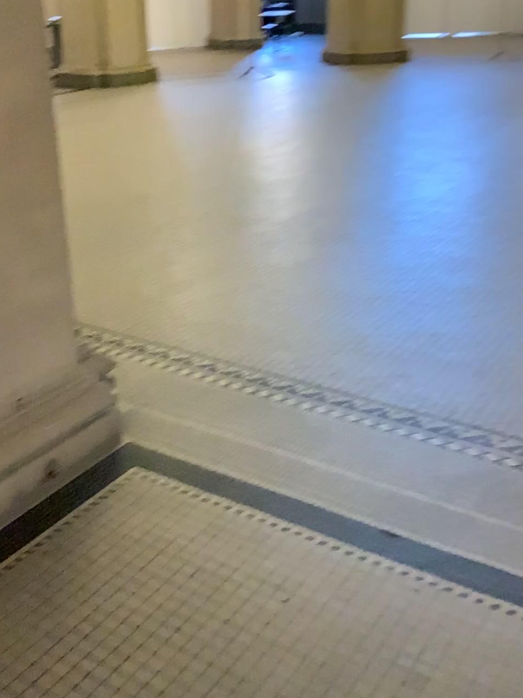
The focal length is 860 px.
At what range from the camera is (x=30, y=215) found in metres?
2.61

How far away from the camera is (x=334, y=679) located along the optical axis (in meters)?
2.06

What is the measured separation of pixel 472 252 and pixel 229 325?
165 cm

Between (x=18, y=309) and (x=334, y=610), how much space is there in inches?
50.4

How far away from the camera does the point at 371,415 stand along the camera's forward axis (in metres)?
3.25

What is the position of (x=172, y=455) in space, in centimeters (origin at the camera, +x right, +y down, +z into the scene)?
(-31, 37, 300)

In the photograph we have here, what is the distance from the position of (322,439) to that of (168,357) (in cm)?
91

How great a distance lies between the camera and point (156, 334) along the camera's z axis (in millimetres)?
3921

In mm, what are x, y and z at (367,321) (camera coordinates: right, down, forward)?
(492, -129, 4046)

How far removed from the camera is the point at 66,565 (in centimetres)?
243

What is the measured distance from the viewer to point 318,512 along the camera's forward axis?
105 inches

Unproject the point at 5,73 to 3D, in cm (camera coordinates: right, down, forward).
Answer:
(-73, -79, 239)

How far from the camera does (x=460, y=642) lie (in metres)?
2.17

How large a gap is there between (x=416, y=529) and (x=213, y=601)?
0.67m

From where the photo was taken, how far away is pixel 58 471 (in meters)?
2.77

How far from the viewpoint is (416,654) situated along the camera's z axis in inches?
83.8
